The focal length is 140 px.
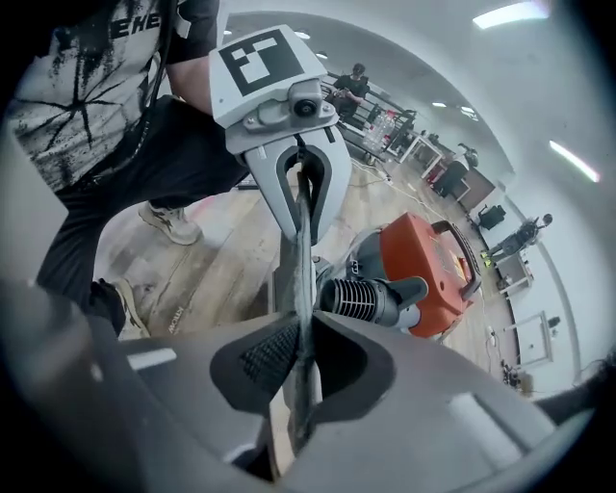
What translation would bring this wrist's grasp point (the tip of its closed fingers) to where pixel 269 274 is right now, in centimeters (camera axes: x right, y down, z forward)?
(-15.4, 7.9, 45.9)

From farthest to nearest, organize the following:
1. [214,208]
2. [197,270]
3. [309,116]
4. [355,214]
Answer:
[355,214] > [214,208] > [197,270] > [309,116]

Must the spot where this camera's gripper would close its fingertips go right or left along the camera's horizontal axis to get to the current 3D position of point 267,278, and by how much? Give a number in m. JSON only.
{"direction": "left", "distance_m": 0.163}

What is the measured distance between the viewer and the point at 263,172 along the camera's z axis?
117mm

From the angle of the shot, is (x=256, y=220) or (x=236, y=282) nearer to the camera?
(x=236, y=282)

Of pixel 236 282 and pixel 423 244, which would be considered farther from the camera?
pixel 236 282

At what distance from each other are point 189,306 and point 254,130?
564 millimetres

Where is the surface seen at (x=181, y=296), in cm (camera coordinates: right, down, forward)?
(-45.4, 19.0, 39.4)

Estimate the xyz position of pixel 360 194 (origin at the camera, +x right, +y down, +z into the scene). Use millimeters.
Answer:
(457, -435, 1224)

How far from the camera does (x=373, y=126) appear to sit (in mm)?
1519

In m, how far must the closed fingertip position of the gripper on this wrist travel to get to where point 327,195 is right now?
0.099

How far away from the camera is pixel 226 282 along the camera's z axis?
0.486 metres

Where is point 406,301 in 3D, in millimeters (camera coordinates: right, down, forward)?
(121, 74, 153)

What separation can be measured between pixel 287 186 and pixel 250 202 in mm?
696

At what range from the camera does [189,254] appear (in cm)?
47.9

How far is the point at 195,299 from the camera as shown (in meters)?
0.410

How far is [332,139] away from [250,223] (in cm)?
62.2

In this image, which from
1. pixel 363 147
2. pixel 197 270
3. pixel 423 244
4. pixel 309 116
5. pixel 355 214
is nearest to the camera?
pixel 309 116

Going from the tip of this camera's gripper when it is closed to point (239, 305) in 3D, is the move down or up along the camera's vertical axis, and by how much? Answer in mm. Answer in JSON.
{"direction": "down", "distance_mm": 173}

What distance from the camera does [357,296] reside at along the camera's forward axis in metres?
0.150

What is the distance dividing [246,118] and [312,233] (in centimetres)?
12.1

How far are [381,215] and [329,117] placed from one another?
4.001 ft

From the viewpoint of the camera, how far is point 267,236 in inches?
25.77

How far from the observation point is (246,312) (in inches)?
18.05

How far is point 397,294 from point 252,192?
0.839 m

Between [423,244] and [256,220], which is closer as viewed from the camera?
[423,244]

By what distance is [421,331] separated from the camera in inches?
7.01
